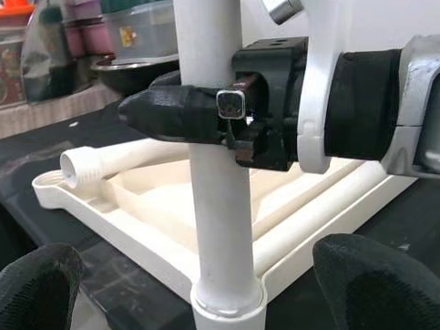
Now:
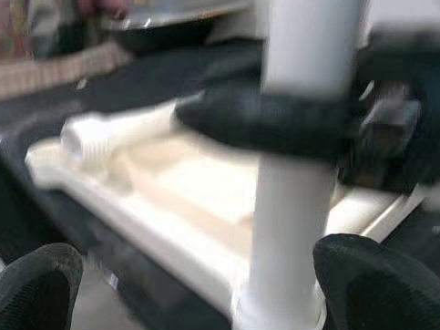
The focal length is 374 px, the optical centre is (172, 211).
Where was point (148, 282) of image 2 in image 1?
[135, 306]
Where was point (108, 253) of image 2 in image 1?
[99, 281]
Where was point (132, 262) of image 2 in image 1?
[121, 288]
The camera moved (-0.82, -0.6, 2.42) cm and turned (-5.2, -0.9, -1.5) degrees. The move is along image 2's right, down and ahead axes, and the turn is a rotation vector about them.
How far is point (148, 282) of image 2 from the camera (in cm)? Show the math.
Match in image 1: (135, 306)
Lens distortion: small
With the camera's turn undone = (135, 306) rotated by (5.2, 0.9, 1.5) degrees = (140, 270)
Shift in y = 270 - 282 = -12 px
Pixels from centre = 270 - 211 = 59 px
Depth = (focal length * move down - pixels from centre * move ahead) / shift = (374 * (-0.6) - 59 * 2.42) / (-12) = (-224.4 - 142.78) / (-12) = -367.18 / (-12) = 30.6 cm
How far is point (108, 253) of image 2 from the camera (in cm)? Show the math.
Match in image 1: (99, 281)
Lens distortion: small
With the camera's turn undone = (99, 281) rotated by (5.2, 0.9, 1.5) degrees = (105, 244)
Shift in y = 244 - 253 = -9 px, too small to triangulate
Depth by eye ≈ 33.4 cm
